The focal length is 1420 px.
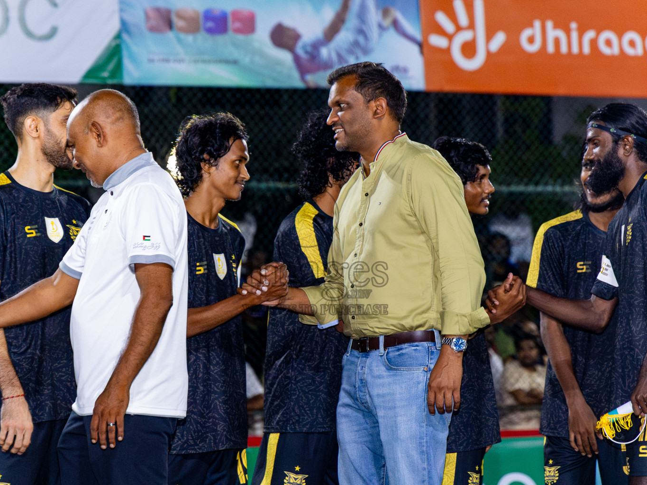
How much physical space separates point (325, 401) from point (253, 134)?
338 inches

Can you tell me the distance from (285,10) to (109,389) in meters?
6.49

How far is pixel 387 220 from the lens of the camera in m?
5.38

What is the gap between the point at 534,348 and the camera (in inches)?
537

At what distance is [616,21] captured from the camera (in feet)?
37.3

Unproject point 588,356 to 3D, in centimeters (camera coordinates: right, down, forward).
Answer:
(130, 56, 699)

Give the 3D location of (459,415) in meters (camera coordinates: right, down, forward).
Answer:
(0.60, 0.76, 6.25)

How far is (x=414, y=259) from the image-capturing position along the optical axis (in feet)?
17.4

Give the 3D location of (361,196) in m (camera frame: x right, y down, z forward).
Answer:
(0.16, -0.19, 5.78)

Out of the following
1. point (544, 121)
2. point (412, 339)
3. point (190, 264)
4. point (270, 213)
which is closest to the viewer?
point (412, 339)

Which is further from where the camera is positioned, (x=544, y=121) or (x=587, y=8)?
(x=544, y=121)

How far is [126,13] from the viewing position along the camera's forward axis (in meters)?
10.1

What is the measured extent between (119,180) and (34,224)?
1.41 m

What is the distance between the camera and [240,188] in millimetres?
6713

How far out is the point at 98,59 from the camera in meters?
9.88

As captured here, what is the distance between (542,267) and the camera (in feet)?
23.7

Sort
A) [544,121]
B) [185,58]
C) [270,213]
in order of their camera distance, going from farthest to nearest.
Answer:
[544,121]
[270,213]
[185,58]

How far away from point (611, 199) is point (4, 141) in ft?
23.4

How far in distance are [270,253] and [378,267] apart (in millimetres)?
7496

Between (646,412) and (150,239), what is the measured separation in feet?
7.58

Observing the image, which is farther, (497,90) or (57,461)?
(497,90)

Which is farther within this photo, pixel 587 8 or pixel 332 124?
pixel 587 8

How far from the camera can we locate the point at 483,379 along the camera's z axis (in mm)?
6528
